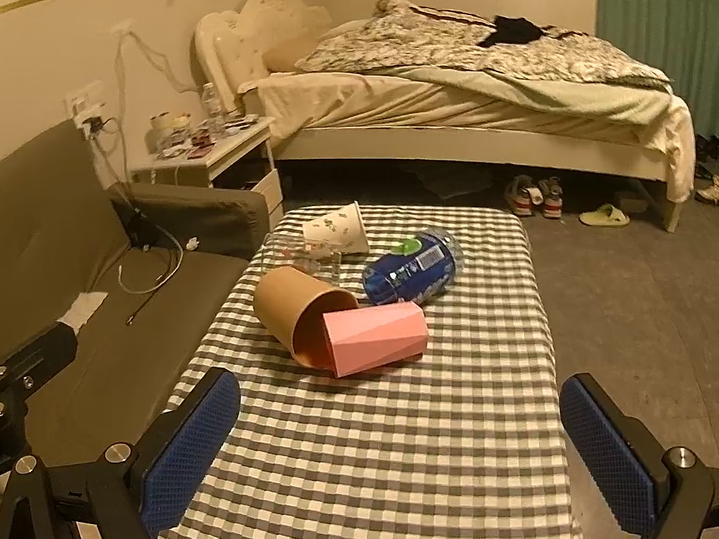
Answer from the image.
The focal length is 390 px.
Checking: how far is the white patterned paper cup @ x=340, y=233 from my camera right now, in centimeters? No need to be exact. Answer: roughly 50 cm
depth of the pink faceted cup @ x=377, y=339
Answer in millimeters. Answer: roughly 349 mm
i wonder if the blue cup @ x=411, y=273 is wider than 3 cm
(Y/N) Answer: Y
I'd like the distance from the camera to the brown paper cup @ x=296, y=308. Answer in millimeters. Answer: roughly 342 mm
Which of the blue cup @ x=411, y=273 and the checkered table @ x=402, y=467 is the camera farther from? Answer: the blue cup
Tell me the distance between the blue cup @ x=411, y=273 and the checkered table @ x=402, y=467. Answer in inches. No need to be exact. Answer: roughly 8 in
